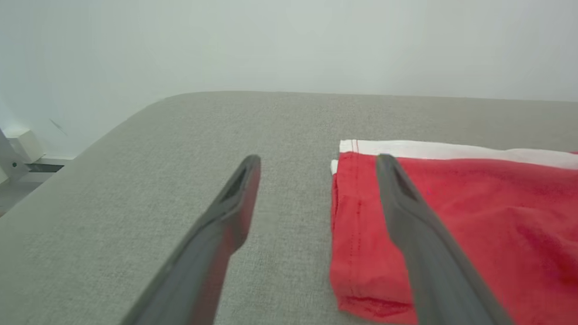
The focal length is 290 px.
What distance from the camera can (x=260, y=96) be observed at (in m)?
0.461

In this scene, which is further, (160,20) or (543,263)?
(160,20)

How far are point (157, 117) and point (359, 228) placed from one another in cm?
35.4

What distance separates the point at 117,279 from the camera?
0.214 m

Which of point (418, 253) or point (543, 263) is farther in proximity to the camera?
point (543, 263)

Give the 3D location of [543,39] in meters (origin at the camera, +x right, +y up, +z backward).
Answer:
(0.502, 0.244, -0.500)

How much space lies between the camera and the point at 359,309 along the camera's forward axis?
172 mm

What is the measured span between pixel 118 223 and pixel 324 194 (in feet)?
0.589

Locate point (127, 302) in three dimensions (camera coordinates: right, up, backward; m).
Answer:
(-0.108, -0.094, -0.199)

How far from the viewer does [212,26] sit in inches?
23.67

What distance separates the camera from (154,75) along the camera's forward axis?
2.236 feet

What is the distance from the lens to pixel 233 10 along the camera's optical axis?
0.576 meters

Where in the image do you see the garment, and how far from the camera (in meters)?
(514, 242), 0.172 meters

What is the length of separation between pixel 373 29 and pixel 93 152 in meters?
0.515

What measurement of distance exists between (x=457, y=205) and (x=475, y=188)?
26 millimetres

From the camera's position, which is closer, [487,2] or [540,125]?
[540,125]

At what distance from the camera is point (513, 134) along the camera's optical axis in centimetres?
30.9

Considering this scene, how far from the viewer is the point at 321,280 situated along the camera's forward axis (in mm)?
196
